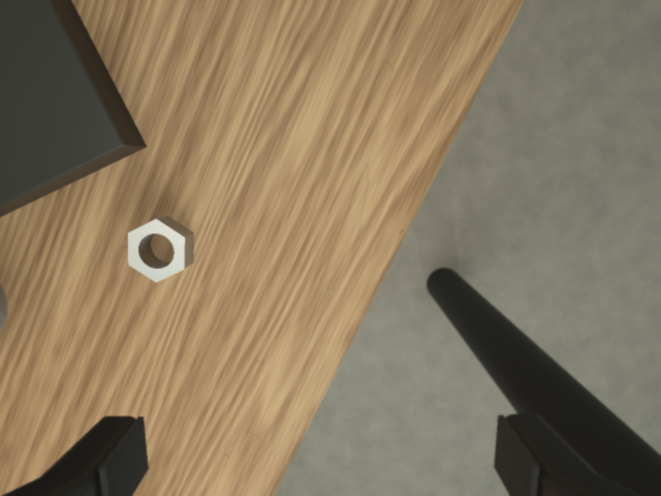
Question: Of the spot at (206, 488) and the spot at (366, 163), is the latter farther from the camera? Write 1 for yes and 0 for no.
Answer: 0

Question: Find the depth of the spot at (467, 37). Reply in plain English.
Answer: The camera is 0.188 m from the spot at (467, 37).

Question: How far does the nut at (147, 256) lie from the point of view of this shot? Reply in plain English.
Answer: It's about 0.200 m away.

